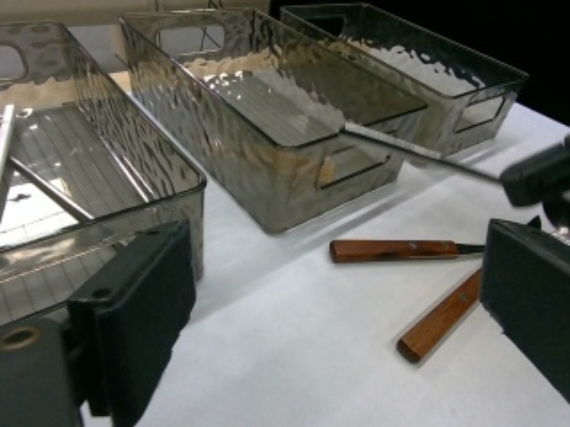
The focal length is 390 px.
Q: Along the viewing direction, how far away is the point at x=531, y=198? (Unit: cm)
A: It's 21.9 centimetres away.
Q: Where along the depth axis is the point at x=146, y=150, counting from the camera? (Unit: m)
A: 0.264 metres.
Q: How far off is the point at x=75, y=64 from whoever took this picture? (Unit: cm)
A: Somewhere near 34.7 centimetres.
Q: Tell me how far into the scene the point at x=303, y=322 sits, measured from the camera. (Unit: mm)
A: About 234 millimetres from the camera.
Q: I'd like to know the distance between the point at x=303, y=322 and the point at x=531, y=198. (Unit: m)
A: Roughly 0.155 metres.
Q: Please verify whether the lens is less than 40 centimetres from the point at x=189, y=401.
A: yes
